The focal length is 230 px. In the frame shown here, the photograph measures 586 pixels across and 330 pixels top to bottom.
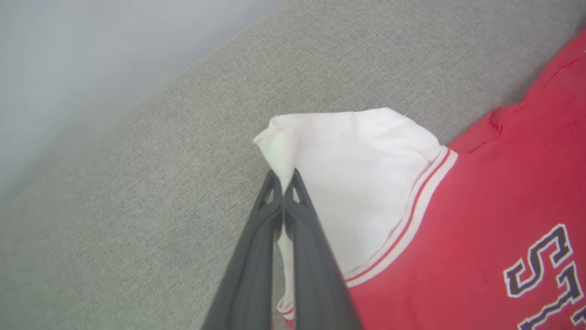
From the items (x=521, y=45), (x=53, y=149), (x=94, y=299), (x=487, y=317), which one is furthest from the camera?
(x=53, y=149)

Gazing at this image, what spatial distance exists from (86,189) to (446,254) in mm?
325

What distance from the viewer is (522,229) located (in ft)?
0.56

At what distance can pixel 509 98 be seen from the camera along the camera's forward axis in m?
0.20

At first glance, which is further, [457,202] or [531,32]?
[531,32]

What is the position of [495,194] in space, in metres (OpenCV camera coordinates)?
(0.165, 0.030, 0.177)

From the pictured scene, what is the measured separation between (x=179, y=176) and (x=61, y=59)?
0.23 metres

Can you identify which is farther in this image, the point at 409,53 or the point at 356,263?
the point at 409,53

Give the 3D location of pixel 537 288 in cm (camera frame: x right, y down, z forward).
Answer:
(19.1, 10.3, 16.1)

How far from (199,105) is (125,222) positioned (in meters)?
0.13

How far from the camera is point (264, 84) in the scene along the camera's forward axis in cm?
21.9

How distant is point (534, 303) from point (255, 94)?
29.2cm

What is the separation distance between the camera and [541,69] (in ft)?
0.66

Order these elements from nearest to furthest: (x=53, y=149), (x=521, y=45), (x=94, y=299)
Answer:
(x=94, y=299)
(x=521, y=45)
(x=53, y=149)

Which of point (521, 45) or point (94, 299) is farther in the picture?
point (521, 45)

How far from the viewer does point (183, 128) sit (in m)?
0.22

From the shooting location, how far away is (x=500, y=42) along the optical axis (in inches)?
8.30

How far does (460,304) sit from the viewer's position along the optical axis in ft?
0.53

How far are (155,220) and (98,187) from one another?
0.07 meters

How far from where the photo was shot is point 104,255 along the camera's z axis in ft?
0.62

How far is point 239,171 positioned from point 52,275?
0.20 metres

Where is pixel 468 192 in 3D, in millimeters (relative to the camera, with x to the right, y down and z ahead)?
(142, 28, 177)

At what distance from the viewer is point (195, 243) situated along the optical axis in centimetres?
18.4
